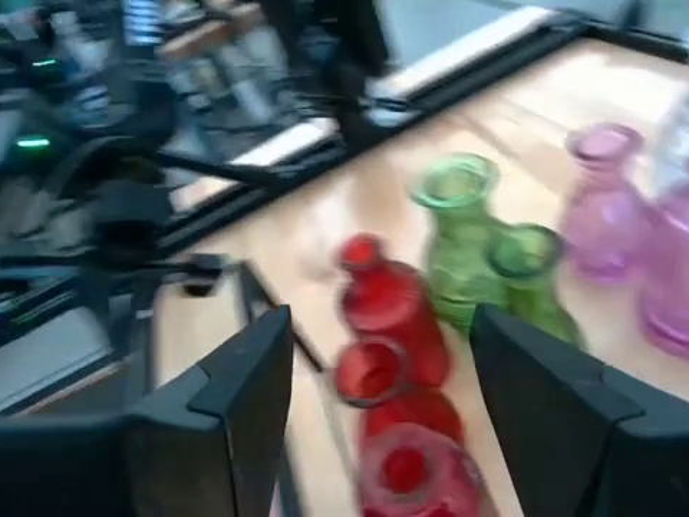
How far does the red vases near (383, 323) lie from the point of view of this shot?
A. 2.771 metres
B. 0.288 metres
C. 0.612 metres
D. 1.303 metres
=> B. 0.288 metres
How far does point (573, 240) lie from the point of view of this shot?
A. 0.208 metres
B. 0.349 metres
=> B. 0.349 metres
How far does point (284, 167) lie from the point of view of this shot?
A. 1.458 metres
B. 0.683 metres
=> B. 0.683 metres
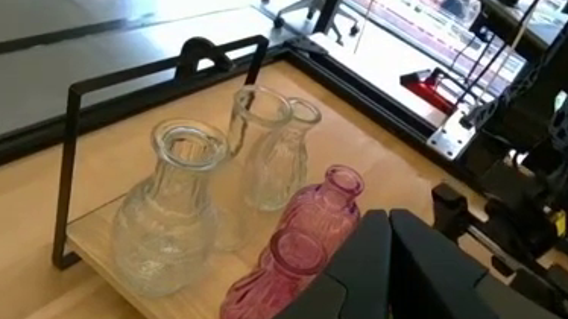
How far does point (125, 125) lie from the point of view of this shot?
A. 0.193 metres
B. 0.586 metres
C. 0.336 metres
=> B. 0.586 metres
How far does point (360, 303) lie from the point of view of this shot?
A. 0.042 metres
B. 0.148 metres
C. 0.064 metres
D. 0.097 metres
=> C. 0.064 metres
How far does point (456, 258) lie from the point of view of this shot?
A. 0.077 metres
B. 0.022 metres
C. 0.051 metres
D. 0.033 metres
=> A. 0.077 metres
